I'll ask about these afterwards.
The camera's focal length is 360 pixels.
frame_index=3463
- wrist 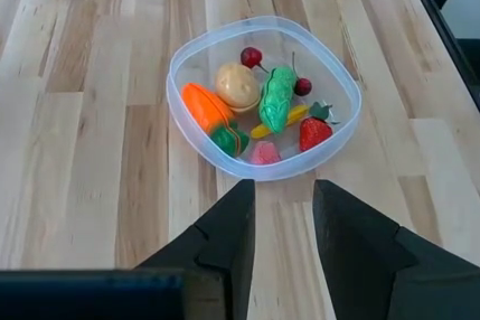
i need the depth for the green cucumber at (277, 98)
~35.0 cm
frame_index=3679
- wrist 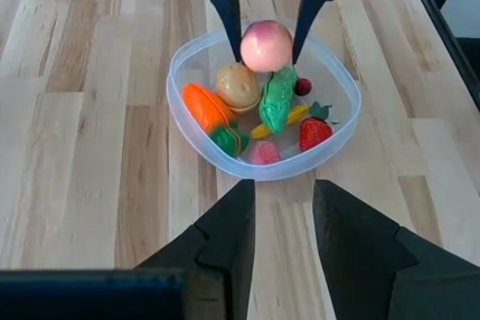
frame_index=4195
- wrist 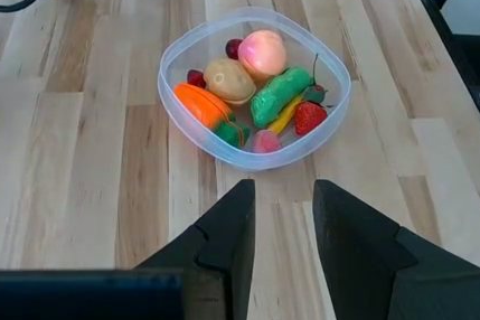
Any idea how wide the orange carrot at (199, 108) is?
~2.7 cm
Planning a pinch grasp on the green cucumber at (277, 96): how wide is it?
~2.9 cm
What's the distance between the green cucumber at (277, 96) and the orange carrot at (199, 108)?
~7.6 cm
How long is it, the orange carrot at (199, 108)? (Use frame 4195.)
~6.0 cm
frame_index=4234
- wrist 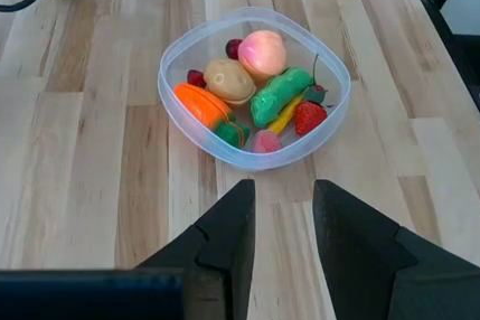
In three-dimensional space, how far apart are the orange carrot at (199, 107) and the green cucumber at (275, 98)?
~7.3 cm
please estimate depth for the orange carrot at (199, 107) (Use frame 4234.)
~33.8 cm
